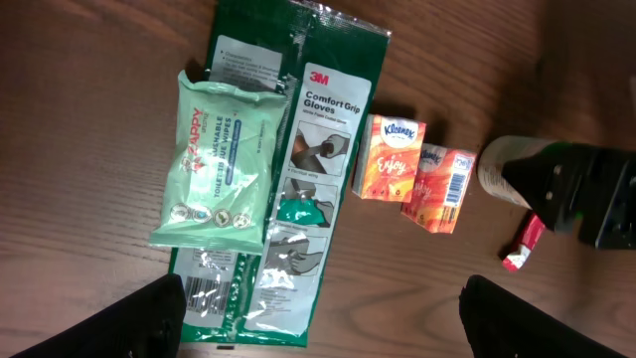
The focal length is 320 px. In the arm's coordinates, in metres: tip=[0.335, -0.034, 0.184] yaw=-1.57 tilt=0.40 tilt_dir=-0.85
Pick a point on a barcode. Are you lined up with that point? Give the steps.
Barcode: pixel (206, 291)
Spot straight below the gripper: (255, 183)
Error right in the picture ≈ -0.042 m
Error up in the picture ≈ -0.097 m
Picture right, in the arm's axes = (cos(yaw), sin(yaw)) = (cos(-1.57), sin(-1.57)) = (0.001, -1.000)
Picture up, in the arm's axes = (-sin(yaw), cos(yaw)) = (1.000, 0.001)
Move = error right × picture right + error up × picture up = -0.042 × (0.001, -1.000) + (-0.097) × (1.000, 0.001) = (-0.097, 0.042) m
Target = tip + move = (0.335, -0.034) + (-0.097, 0.042) = (0.238, 0.008) m
Distance to move = √((-0.097)² + 0.042²) = 0.106 m
Lined up (within 0.02 m)? 0.106 ≥ 0.02, so no
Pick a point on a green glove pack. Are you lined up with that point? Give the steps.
Green glove pack: pixel (292, 49)
Spot straight below the gripper: (255, 183)
Error right in the picture ≈ 0.033 m
Error up in the picture ≈ 0.103 m
Picture right, in the arm's axes = (cos(yaw), sin(yaw)) = (cos(-1.57), sin(-1.57)) = (0.001, -1.000)
Picture up, in the arm's axes = (-sin(yaw), cos(yaw)) = (1.000, 0.001)
Move = error right × picture right + error up × picture up = 0.033 × (0.001, -1.000) + 0.103 × (1.000, 0.001) = (0.103, -0.033) m
Target = tip + move = (0.335, -0.034) + (0.103, -0.033) = (0.438, -0.067) m
Distance to move = √(0.103² + (-0.033)²) = 0.108 m
Lined up (within 0.02 m)? 0.108 ≥ 0.02, so no
